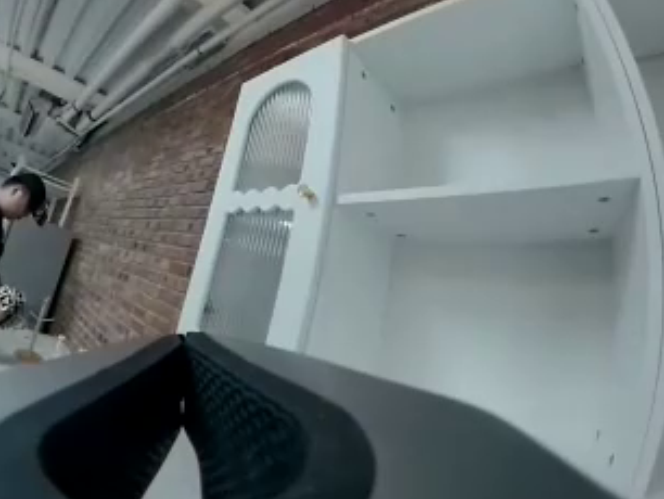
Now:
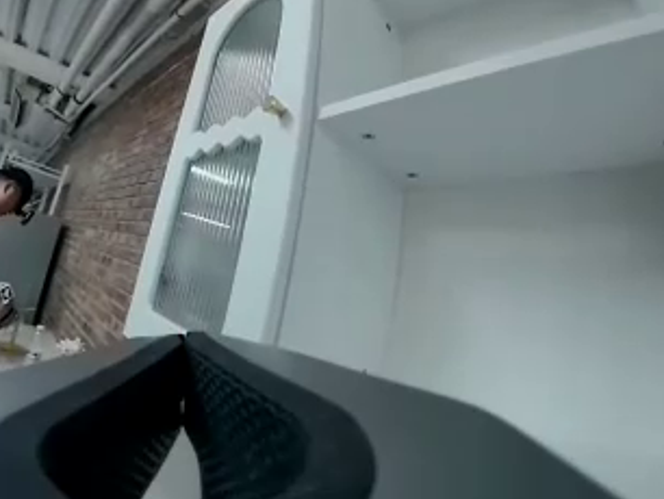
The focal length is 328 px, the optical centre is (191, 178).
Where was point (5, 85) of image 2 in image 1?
[17, 96]
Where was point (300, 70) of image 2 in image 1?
[325, 162]
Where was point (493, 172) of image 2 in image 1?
[462, 240]
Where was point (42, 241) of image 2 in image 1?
[54, 253]
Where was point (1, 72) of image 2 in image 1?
[14, 84]
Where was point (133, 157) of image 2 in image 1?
[149, 180]
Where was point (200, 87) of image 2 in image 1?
[237, 150]
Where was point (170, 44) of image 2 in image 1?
[188, 73]
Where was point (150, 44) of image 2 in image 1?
[170, 73]
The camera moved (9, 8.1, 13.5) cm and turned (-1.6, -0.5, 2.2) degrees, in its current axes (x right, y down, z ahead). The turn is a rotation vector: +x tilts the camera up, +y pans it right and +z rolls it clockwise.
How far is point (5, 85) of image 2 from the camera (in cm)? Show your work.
Match in image 1: (17, 96)
Lens distortion: too large to triangulate
Depth ~ 349.0 cm
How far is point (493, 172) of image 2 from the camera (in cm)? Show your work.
Match in image 1: (462, 240)
Lens distortion: too large to triangulate
Depth ~ 32.6 cm
